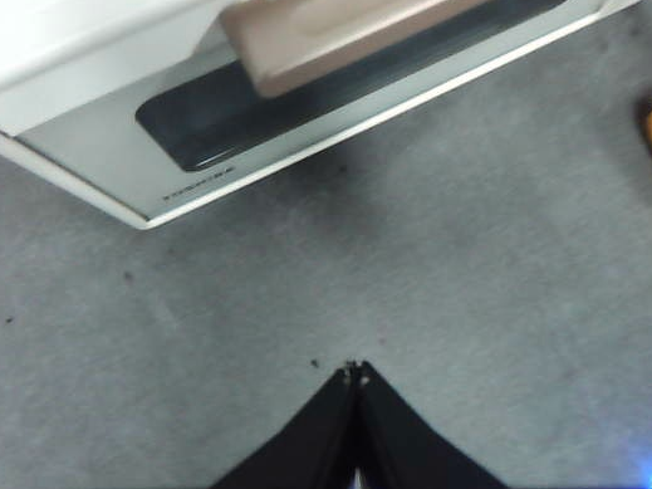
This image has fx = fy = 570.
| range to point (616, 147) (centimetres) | 36.3 |
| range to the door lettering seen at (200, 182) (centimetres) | 29.8 |
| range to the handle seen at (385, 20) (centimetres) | 17.1 |
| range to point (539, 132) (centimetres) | 36.5 |
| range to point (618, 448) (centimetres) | 33.0 |
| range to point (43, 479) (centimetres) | 33.1 |
